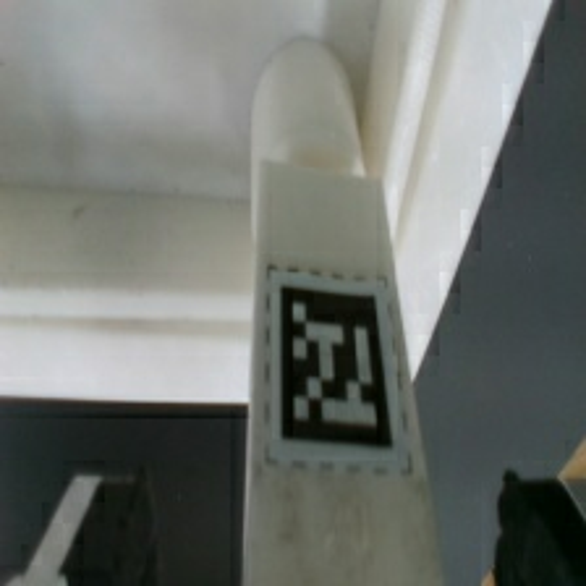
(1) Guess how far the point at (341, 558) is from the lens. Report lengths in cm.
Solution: 6.7
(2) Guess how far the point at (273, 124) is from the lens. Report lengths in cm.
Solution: 11.8
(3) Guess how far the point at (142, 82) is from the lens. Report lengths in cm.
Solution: 12.5
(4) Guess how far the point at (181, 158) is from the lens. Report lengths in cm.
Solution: 13.7
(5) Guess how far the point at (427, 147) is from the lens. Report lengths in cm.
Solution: 11.1
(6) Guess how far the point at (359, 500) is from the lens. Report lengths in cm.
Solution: 7.1
